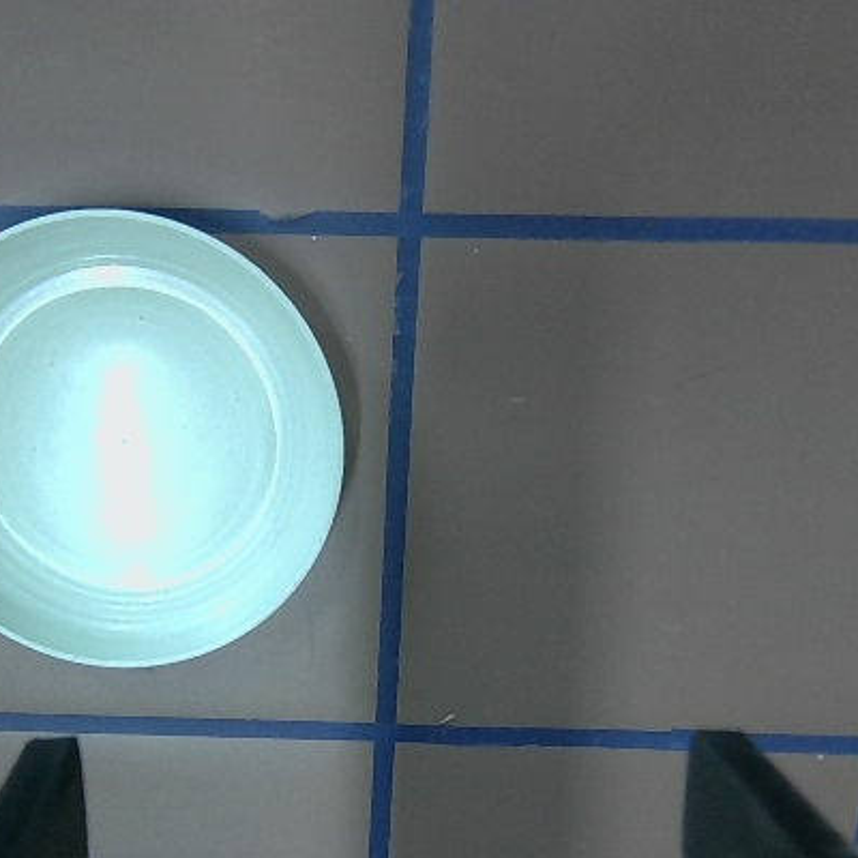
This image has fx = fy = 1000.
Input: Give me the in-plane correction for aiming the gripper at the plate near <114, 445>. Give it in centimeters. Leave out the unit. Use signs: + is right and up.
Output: [-10.5, 0.8]
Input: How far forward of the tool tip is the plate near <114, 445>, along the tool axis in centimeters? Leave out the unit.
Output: 29.2
